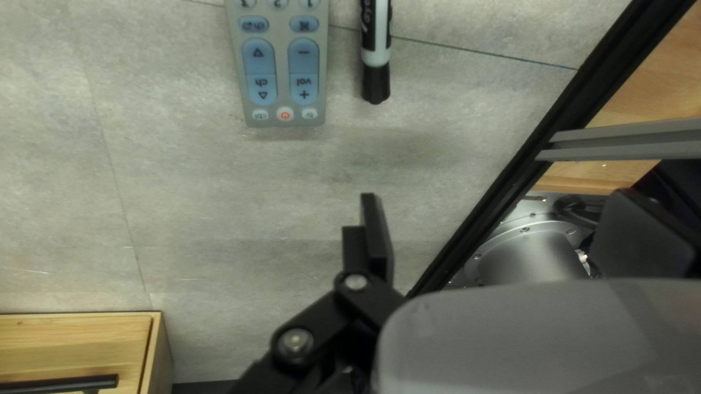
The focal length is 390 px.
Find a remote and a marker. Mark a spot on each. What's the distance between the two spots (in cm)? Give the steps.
Remote: pixel (284, 65), depth ≈ 20.3 cm
Marker: pixel (376, 55), depth ≈ 21.1 cm
Gap across the image ≈ 4.8 cm
Depth gap = 21.1 − 20.3 = 0.8 cm
Straight-line distance = √(gap across the image² + depth gap²) = √(4.8² + 0.8²) = 4.9 cm
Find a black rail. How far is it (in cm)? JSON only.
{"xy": [511, 164], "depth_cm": 31.7}
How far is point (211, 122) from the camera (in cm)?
25.1
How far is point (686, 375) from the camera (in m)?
0.064
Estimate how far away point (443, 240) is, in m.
0.397
